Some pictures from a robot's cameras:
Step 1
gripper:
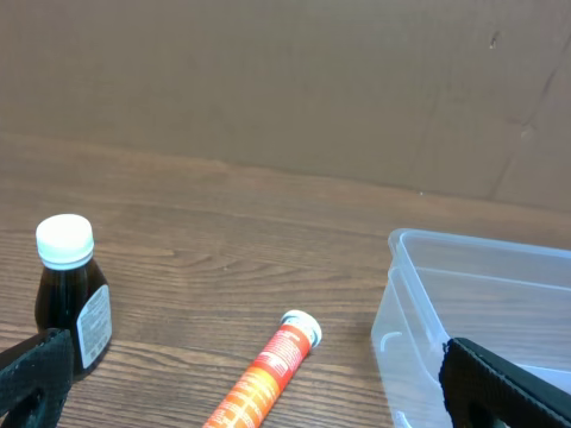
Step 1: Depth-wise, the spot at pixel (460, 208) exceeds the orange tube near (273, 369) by 13.9 inches.
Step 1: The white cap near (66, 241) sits 8.1 inches from the camera.
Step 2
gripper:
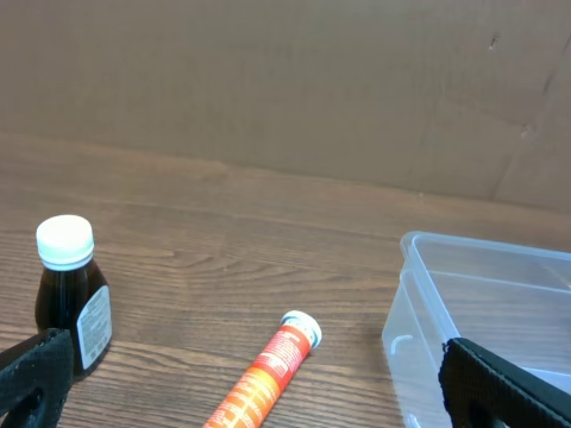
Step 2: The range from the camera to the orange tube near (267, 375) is 9.8 inches.
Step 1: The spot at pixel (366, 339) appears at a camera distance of 13.1 inches.
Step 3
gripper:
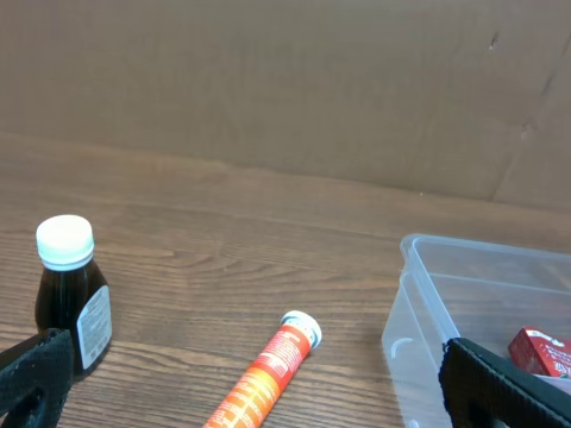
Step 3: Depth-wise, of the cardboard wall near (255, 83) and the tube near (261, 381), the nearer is the tube.
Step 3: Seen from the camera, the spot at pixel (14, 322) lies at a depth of 10.9 inches.
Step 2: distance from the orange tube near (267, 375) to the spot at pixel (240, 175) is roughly 14.7 inches
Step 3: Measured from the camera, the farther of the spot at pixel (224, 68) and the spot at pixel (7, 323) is the spot at pixel (224, 68).
